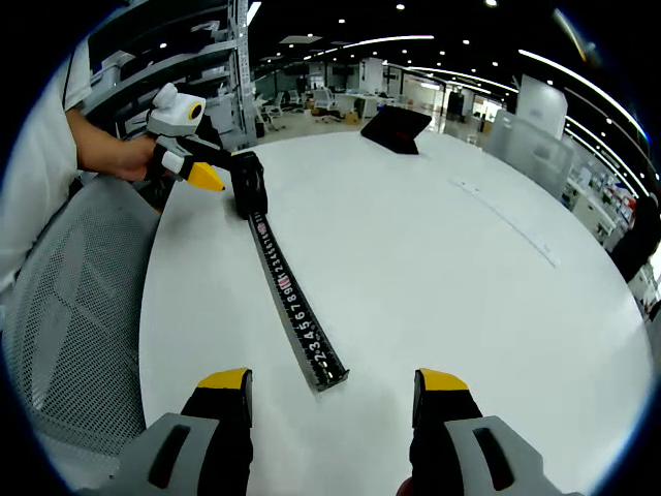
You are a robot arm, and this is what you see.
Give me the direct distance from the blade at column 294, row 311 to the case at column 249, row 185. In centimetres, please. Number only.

18.3

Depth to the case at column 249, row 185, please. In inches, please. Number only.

10.3

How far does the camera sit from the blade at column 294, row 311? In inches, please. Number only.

7.1

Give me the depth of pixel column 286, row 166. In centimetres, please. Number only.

41.9

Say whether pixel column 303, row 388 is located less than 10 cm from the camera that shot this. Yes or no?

No

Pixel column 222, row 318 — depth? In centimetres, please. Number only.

18.4

